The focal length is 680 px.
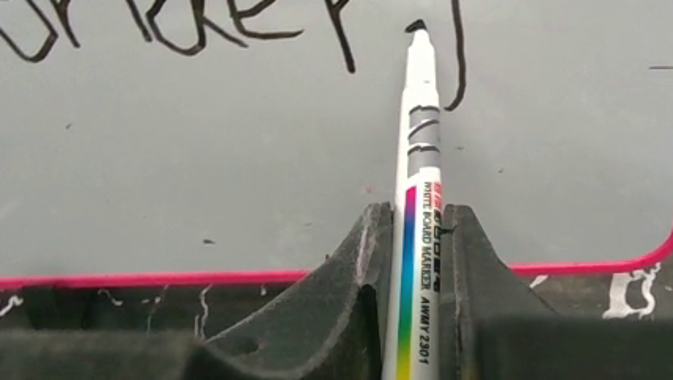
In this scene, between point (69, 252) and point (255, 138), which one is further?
point (69, 252)

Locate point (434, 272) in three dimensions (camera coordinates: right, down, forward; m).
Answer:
(0.015, 0.012, 0.101)

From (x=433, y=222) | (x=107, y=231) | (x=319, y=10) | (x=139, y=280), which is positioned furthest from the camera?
(x=139, y=280)

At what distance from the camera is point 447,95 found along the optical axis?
0.210 meters

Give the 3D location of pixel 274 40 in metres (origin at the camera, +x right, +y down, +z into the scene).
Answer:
(-0.018, -0.045, 0.208)

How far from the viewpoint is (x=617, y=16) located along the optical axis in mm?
179

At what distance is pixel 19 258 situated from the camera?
0.307 m

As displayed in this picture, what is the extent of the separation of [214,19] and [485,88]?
0.083 m

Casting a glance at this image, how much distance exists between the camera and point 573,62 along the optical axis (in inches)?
7.58

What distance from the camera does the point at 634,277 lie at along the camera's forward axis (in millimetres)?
282

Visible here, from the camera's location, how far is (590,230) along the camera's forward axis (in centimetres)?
24.0

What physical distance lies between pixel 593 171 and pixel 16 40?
7.40 inches

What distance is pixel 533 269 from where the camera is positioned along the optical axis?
10.28 inches

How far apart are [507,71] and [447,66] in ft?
0.060

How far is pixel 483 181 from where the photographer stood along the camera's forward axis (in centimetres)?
23.3

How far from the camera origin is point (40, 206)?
282mm

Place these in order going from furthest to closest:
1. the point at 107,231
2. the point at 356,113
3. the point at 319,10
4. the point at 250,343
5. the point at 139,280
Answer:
1. the point at 139,280
2. the point at 107,231
3. the point at 356,113
4. the point at 319,10
5. the point at 250,343

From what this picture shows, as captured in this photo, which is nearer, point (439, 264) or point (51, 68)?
point (439, 264)

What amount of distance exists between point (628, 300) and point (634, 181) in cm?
8.1

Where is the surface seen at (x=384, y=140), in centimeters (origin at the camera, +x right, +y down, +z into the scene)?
(1.7, -1.7, 22.8)

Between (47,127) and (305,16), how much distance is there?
10.6cm

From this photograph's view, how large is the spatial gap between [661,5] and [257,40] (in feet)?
0.387

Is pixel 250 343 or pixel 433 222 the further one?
pixel 433 222
